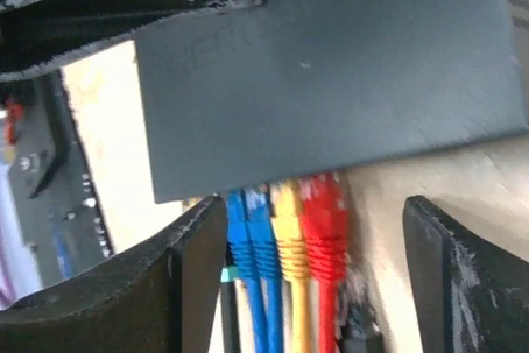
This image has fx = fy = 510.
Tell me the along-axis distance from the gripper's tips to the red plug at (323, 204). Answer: Approx. 17 millimetres.
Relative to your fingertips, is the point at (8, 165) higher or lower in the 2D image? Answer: The point at (8, 165) is higher in the 2D image.
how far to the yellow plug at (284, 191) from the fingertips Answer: The yellow plug at (284, 191) is 25 millimetres away.
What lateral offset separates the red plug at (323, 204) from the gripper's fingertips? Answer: From here, 3 millimetres right.
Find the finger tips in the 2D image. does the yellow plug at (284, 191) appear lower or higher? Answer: In the 2D image, the yellow plug at (284, 191) appears higher than the finger tips.
